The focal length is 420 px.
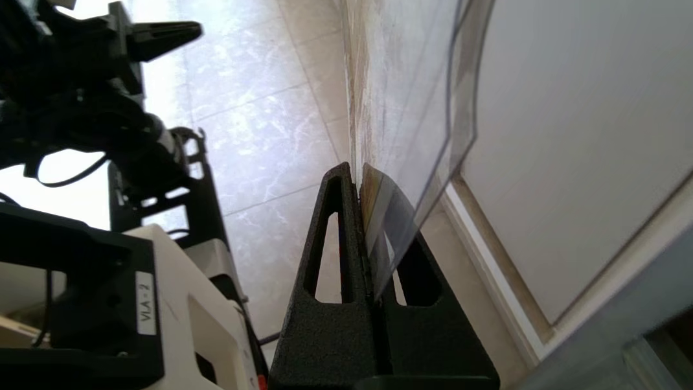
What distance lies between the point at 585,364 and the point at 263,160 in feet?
4.783

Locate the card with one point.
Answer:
[398, 85]

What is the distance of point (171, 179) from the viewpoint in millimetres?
584

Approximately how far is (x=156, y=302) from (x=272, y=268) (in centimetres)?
126.4

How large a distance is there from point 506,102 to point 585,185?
25.3 centimetres

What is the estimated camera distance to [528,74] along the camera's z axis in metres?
0.784

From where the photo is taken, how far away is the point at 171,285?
0.286 meters

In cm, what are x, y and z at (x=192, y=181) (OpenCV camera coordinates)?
(-22.5, -2.0, 60.0)

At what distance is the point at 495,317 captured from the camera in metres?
1.303

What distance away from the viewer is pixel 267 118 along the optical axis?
188.1cm

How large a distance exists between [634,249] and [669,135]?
0.214 metres

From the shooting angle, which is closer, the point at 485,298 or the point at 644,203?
the point at 644,203

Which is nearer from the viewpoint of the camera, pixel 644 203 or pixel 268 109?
pixel 644 203

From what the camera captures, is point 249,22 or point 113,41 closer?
point 113,41

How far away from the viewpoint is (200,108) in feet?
6.559

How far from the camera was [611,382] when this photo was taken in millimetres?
434

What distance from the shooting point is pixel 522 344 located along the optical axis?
1196 mm

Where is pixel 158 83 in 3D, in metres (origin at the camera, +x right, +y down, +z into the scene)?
(-0.996, -0.591, 2.160)
